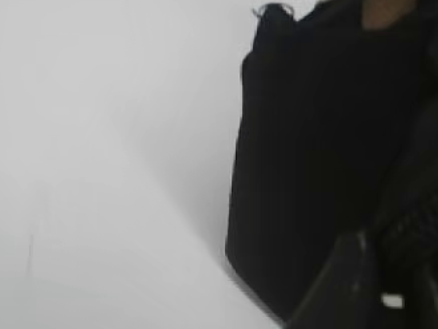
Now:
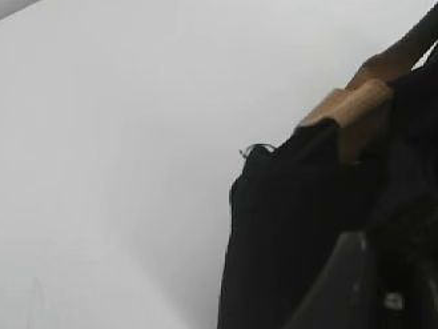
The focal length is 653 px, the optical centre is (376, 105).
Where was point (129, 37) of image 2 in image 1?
out of view
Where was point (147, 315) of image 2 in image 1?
[155, 222]
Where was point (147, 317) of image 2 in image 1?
[155, 224]
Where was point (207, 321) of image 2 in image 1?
[217, 229]
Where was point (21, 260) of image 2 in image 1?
[23, 165]
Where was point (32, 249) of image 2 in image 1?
[34, 154]
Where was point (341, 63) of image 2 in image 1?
out of view
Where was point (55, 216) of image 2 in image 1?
[58, 122]
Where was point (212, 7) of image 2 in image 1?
out of view
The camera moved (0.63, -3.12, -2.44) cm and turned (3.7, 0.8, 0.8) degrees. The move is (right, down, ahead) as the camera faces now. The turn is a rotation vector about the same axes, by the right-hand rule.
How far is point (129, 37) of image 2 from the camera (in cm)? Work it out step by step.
In image 1: out of view, so can't triangulate
Depth by eye ≈ 52.3 cm
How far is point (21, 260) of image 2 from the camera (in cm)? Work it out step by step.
In image 1: (23, 165)
Lens distortion: too large to triangulate
Depth by eye ≈ 39.4 cm
